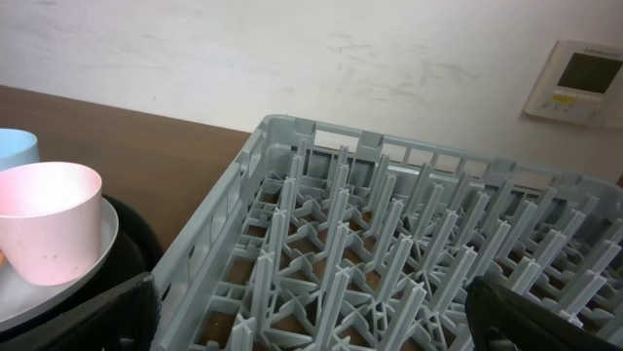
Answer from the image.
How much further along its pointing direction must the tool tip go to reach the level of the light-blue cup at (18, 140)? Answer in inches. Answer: Something like 8.1 in.
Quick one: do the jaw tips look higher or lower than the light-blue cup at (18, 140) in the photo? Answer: In the photo, the jaw tips appear lower than the light-blue cup at (18, 140).
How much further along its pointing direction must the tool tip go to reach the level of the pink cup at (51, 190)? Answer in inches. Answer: Something like 6.8 in.
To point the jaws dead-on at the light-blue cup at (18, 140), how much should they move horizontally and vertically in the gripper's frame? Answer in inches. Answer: You'd move 10.8 in to the left and 0.9 in down.
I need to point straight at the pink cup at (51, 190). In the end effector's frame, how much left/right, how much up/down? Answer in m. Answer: The in-plane displacement from the gripper axis to the pink cup at (51, 190) amounts to 0.229 m to the left and 0.057 m down.
